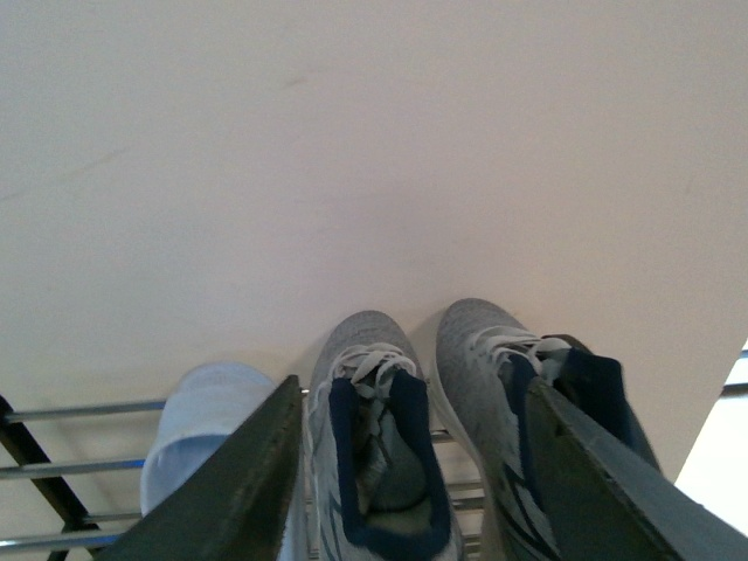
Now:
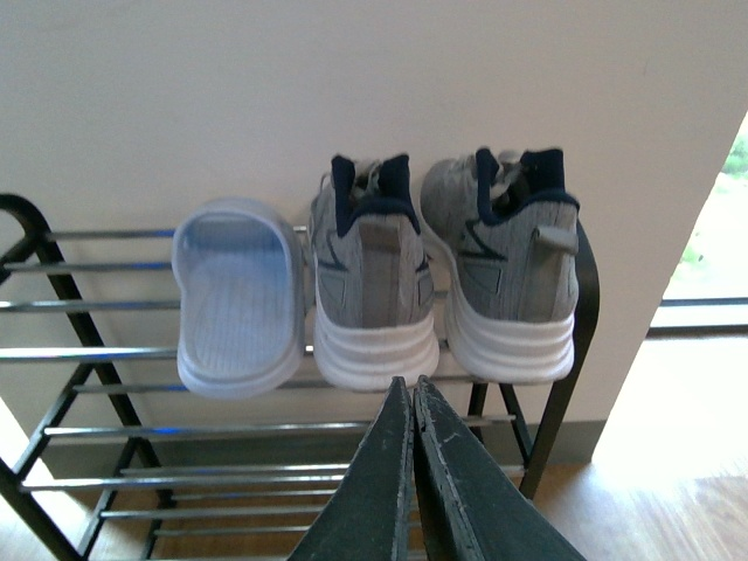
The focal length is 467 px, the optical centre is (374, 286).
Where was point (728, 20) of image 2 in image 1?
out of view
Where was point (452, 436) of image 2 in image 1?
on the gripper
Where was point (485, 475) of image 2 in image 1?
on the gripper
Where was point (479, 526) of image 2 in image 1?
on the gripper
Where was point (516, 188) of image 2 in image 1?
[569, 380]
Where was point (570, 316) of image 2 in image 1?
out of view
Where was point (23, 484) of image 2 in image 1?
out of view
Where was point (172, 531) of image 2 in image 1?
out of view
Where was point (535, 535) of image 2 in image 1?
on the gripper
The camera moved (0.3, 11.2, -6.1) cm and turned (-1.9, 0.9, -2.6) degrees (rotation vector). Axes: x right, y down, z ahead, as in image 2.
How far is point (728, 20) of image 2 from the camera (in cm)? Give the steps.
In image 1: out of view, so can't triangulate
Depth ≈ 41.3 cm
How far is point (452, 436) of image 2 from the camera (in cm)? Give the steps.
In image 1: it moves with the camera, so can't triangulate
Depth ≈ 7.8 cm
